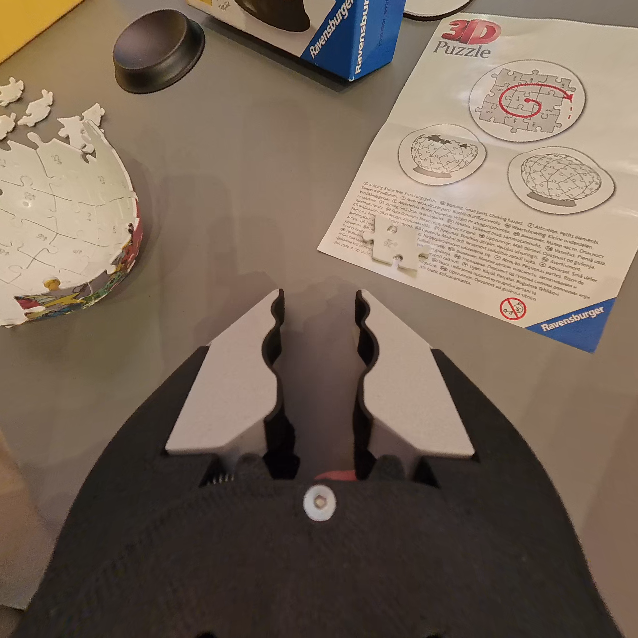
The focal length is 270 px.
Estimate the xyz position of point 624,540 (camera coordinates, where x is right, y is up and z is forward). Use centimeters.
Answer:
(12.3, -8.9, 10.8)

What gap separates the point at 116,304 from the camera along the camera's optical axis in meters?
0.185

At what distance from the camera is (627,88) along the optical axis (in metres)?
0.157

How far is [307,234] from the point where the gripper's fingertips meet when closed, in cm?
4.6

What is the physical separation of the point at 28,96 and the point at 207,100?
210 millimetres

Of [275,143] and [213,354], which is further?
[275,143]

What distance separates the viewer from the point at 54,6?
0.955ft

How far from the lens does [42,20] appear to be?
29.3cm

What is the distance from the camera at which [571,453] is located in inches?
4.68

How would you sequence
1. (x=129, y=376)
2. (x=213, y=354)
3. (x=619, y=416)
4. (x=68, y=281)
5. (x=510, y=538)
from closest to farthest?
(x=510, y=538), (x=213, y=354), (x=619, y=416), (x=129, y=376), (x=68, y=281)

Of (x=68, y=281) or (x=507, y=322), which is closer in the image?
(x=507, y=322)

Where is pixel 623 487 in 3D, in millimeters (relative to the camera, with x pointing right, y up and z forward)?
(128, -71, 112)

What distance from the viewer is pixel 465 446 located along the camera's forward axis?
64mm

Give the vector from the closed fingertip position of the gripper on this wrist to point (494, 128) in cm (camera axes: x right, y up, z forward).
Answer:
(10.9, 10.4, 1.4)

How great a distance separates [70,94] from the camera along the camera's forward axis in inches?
10.20

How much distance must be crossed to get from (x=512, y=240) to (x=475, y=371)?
0.076 meters

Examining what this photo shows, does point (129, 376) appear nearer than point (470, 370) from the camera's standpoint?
No

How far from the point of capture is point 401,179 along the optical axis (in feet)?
0.558

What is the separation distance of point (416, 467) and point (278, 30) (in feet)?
0.923

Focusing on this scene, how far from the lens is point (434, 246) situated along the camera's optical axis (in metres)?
0.155

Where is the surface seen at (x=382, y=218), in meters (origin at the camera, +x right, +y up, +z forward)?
(0.039, 0.062, 0.165)

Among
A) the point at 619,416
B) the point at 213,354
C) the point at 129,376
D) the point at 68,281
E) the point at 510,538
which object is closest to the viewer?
the point at 510,538

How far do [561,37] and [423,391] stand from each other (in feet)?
0.856

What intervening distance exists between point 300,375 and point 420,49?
0.809 feet

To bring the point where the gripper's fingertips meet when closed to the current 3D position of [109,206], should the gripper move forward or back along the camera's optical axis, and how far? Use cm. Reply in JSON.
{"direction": "forward", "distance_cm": 3.9}

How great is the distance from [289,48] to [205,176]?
0.111m

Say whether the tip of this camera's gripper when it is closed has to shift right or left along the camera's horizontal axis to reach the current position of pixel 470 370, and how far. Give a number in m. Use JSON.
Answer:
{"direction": "right", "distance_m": 0.076}
